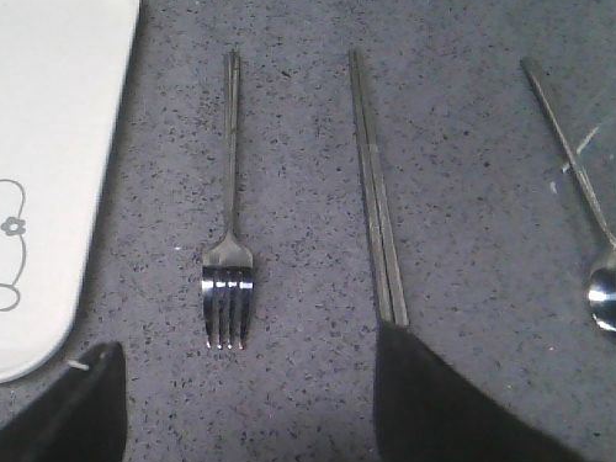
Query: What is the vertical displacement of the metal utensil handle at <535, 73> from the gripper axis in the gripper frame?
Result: Jog 2.3 cm up.
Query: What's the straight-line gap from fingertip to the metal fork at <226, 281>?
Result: The gap is 17.0 cm.
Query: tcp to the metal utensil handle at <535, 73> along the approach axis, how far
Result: 28.4 cm.
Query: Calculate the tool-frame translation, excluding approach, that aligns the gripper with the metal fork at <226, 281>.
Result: To center the metal fork at <226, 281> on the tool axis, the gripper moves 1.2 cm to the left and 5.7 cm down.
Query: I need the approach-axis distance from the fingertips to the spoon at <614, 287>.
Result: Looks like 16.8 cm.
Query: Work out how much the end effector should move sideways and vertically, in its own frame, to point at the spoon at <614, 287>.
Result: To center the spoon at <614, 287> on the tool axis, the gripper moves 17.5 cm to the right and 6.4 cm down.
